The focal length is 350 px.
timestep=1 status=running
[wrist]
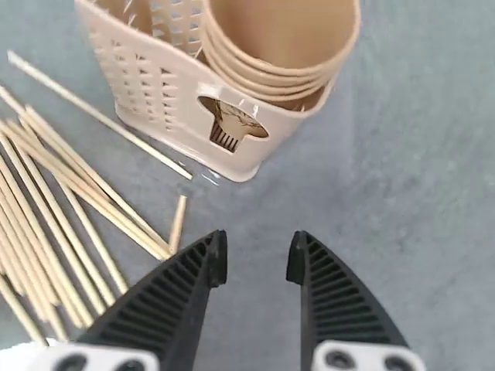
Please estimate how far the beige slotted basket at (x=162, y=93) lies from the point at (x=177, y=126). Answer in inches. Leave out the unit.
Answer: 2
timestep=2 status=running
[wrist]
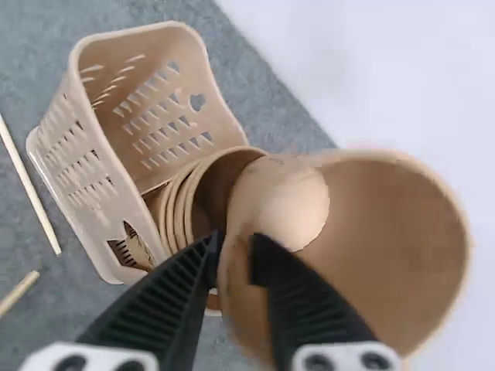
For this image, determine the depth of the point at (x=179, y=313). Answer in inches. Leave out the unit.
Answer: 4
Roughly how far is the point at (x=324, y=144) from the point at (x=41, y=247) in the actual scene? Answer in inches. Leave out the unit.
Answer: 15
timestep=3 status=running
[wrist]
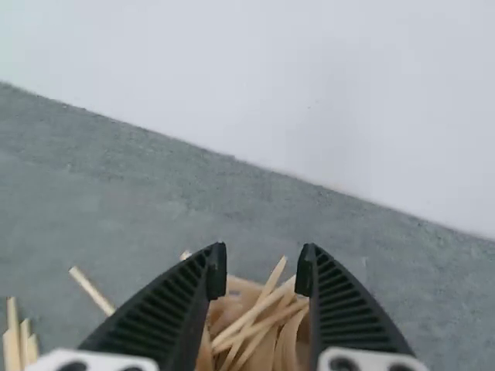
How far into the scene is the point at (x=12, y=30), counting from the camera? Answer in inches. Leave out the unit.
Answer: 17
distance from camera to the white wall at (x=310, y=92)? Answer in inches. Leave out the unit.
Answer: 17
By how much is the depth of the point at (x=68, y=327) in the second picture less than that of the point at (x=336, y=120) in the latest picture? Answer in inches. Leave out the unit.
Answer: 7
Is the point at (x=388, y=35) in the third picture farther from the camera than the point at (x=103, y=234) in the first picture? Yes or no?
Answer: Yes.
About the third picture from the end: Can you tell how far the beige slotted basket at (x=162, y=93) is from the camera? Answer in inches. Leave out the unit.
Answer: 9
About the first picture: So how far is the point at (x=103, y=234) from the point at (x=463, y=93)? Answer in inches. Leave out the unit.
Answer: 16
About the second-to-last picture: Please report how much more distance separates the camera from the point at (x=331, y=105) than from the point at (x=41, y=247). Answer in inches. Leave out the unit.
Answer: 7
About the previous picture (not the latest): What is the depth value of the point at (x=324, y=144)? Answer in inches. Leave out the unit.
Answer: 20
